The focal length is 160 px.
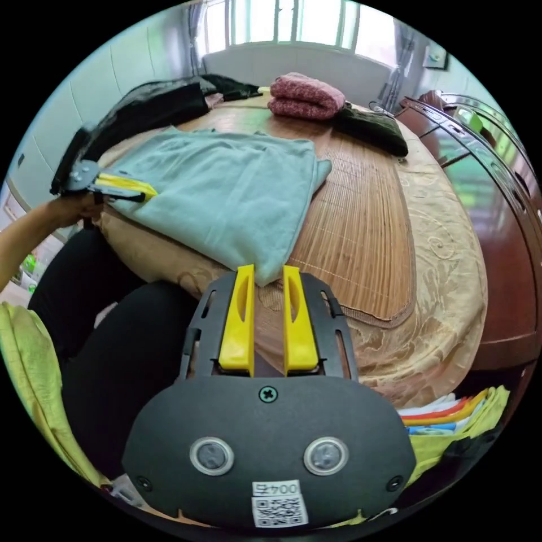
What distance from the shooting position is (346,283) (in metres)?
0.237

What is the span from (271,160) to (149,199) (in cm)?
29.4

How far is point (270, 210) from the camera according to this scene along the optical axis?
0.253 meters

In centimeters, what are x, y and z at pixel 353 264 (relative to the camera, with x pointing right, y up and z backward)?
(14.4, 2.0, -24.9)

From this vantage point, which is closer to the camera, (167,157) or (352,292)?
(352,292)

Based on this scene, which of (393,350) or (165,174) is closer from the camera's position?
(393,350)

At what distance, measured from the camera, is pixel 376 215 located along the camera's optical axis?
11.48 inches

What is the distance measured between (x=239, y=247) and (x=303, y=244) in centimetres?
10.9

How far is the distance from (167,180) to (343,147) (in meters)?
0.576

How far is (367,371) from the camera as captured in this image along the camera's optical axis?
21.1cm

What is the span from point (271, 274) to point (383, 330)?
20.9 cm

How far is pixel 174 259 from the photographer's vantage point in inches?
9.94

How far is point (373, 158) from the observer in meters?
0.399

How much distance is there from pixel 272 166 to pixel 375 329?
0.388 metres

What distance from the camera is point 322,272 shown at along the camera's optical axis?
244mm

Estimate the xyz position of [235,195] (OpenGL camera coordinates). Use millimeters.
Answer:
(-66, 151, -264)

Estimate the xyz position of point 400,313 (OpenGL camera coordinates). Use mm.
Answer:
(229, -66, -217)

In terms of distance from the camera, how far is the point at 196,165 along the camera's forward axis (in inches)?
11.78

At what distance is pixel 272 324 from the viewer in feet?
0.722

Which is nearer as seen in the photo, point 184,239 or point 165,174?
point 184,239

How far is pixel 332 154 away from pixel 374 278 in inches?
16.13
